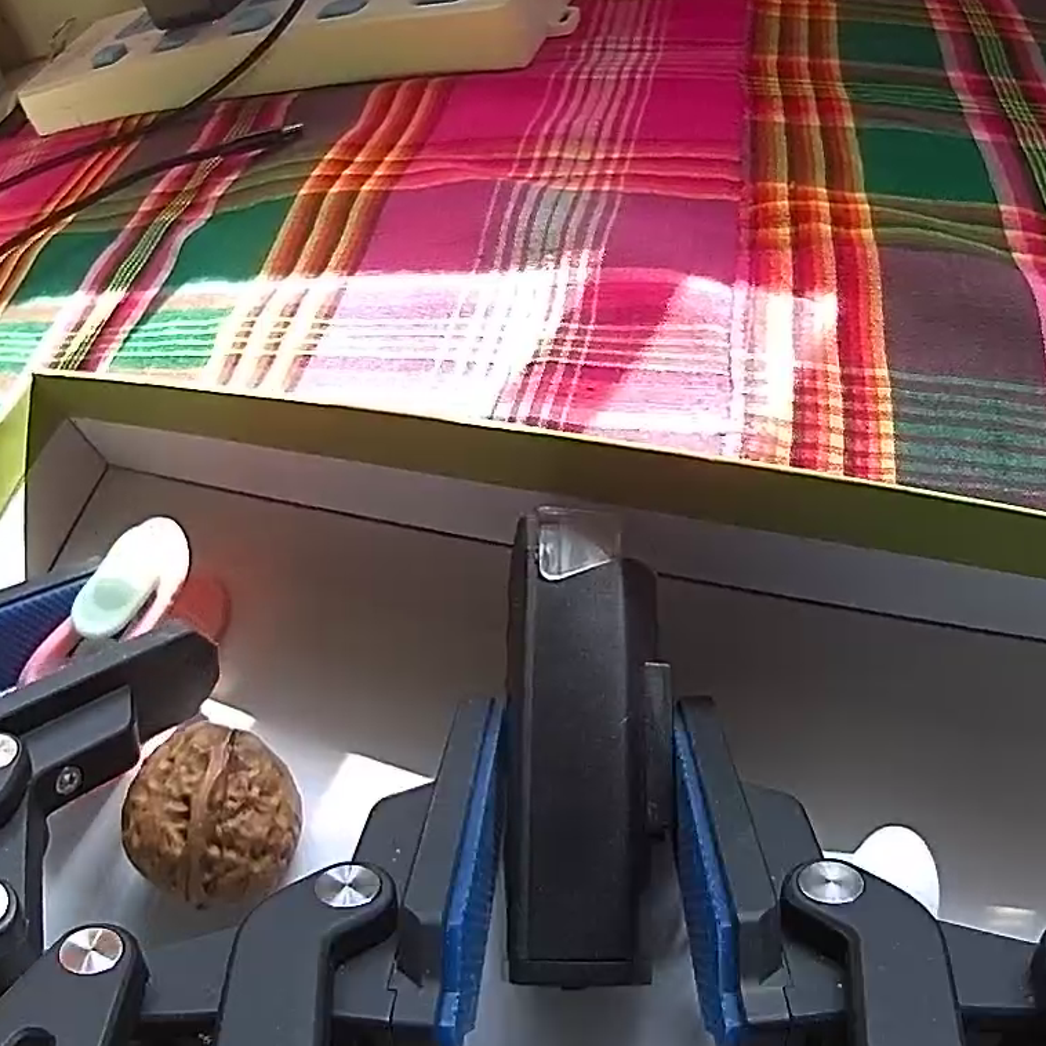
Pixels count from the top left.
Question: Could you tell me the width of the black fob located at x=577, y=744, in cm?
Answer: 2.2 centimetres wide.

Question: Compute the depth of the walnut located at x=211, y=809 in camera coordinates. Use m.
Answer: Around 0.110 metres.

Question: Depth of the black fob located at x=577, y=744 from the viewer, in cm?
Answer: It's 10.6 centimetres away.

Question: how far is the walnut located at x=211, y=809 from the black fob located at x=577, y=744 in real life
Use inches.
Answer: Approximately 2.2 inches.

